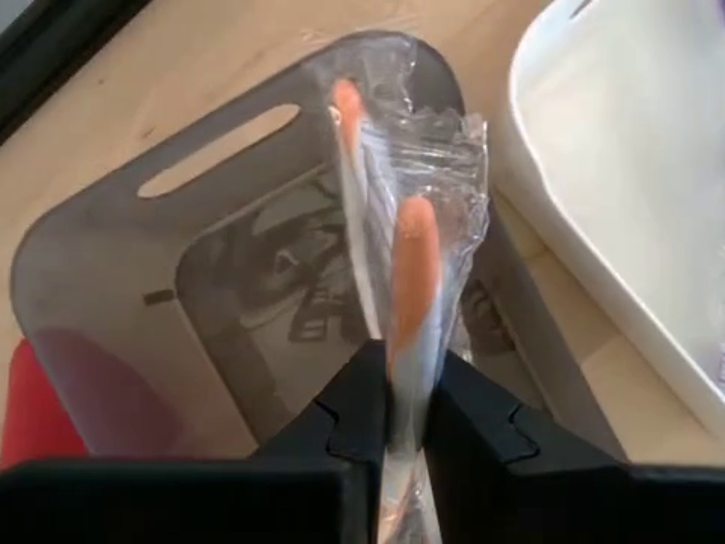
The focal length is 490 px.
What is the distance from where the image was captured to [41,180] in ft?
0.705

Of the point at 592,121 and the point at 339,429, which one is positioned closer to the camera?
the point at 339,429

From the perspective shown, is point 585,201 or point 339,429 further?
point 585,201

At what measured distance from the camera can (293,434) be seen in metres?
0.064

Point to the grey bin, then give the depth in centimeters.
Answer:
(198, 302), 20.8 centimeters

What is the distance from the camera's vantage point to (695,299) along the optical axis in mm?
193

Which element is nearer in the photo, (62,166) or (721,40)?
(721,40)

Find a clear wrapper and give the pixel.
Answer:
[410, 227]

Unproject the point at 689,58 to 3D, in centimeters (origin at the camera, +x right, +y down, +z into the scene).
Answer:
(12.3, -8.1, 18.5)

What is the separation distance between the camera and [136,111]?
0.211m

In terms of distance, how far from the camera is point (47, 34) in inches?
7.74

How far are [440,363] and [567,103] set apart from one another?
15.5 cm

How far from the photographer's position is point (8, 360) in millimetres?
221

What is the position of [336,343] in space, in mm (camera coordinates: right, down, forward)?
(-11, 30, 206)

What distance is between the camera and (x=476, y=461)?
6.6cm

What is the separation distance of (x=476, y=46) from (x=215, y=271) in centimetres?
14.4

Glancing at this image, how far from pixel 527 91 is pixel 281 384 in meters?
0.158

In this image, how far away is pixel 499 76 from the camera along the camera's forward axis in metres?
0.202

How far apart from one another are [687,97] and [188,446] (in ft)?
0.815
